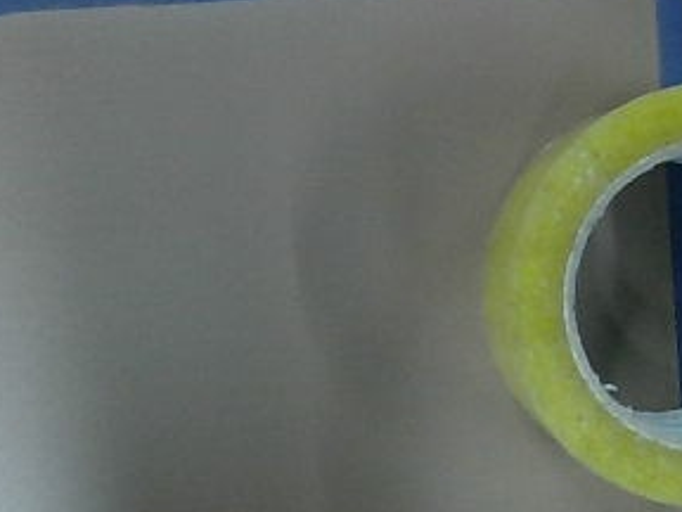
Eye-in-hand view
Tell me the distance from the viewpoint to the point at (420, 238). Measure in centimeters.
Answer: 33.0 centimetres
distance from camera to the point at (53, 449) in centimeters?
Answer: 32.9 centimetres
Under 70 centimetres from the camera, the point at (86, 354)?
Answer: yes
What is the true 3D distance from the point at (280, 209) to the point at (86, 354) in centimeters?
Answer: 7.0 centimetres
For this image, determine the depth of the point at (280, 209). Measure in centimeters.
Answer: 32.9 centimetres
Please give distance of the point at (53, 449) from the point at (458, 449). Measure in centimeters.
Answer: 11.8 centimetres
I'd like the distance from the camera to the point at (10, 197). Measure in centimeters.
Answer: 32.8 centimetres
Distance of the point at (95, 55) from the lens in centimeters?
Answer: 32.8 centimetres
